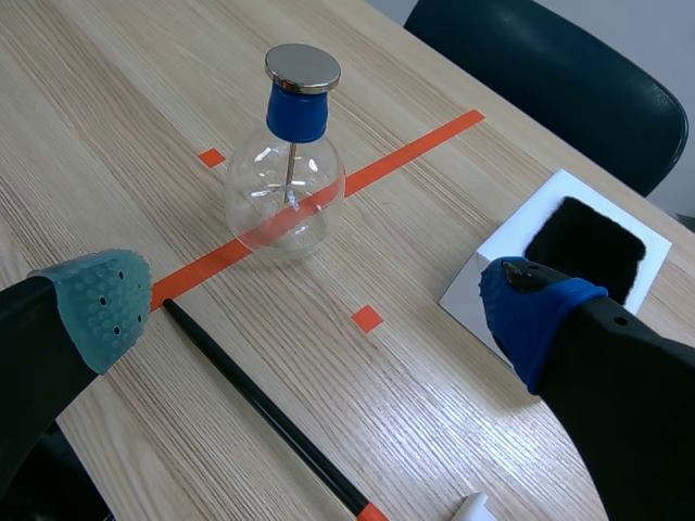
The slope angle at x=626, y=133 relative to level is 53 deg.
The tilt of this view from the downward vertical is 36 deg.
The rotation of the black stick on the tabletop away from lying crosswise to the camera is 44 deg.
